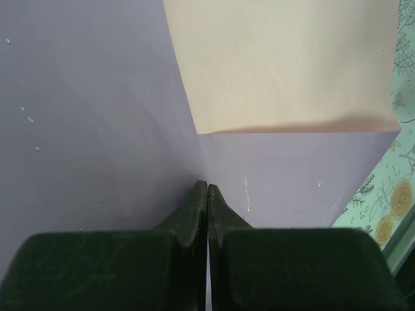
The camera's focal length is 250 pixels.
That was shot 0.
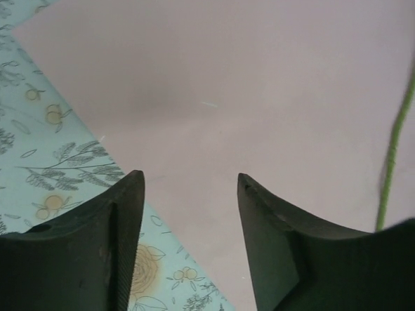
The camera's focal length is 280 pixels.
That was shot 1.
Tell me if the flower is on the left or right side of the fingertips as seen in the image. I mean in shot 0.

Right.

